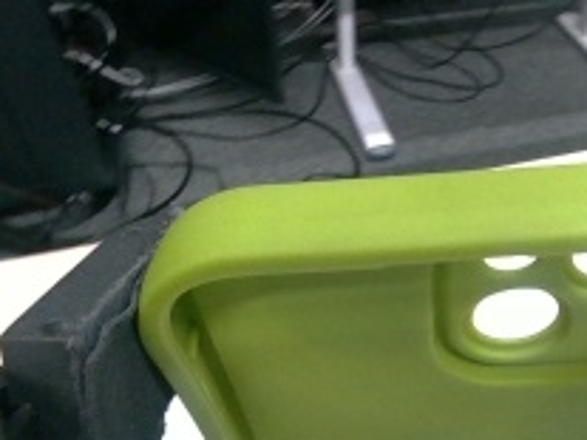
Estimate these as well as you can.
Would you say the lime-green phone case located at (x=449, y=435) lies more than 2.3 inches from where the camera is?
yes
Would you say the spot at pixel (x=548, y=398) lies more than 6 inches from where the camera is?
no
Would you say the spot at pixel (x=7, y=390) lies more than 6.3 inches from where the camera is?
no
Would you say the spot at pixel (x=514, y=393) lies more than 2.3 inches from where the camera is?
yes
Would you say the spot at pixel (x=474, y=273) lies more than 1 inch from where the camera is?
yes
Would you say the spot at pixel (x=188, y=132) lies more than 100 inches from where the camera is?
no
